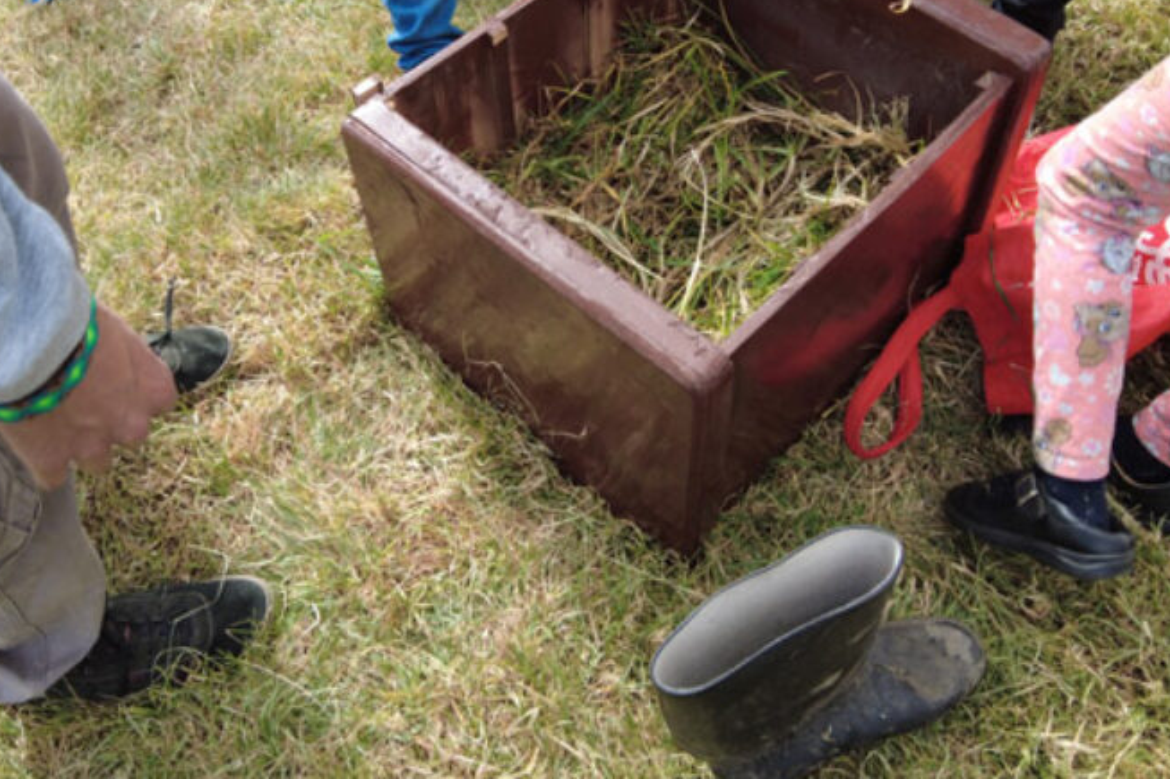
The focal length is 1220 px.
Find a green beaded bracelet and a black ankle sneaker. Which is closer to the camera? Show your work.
Green beaded bracelet: pixel (54, 382), depth ≈ 76.0 cm
Black ankle sneaker: pixel (165, 636), depth ≈ 109.5 cm
Depths: 76.0 < 109.5
Answer: green beaded bracelet
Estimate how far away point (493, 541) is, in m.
1.13
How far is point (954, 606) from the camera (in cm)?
104.9
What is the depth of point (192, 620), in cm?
110.1
